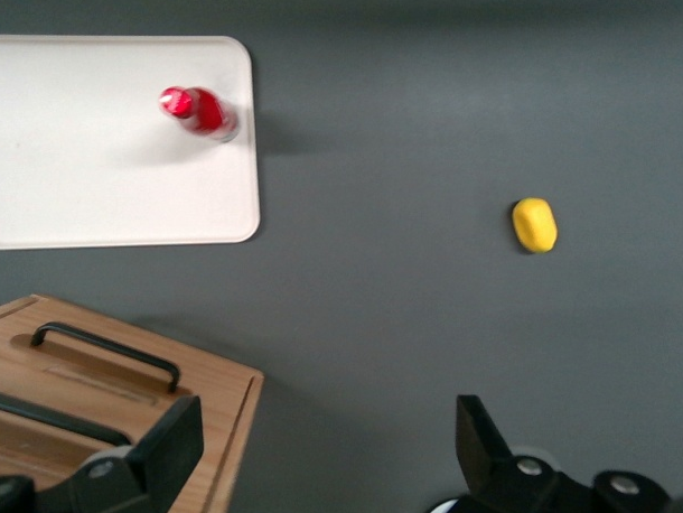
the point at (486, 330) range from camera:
660 mm
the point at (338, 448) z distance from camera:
684 mm
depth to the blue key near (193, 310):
Not in view
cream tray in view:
Yes
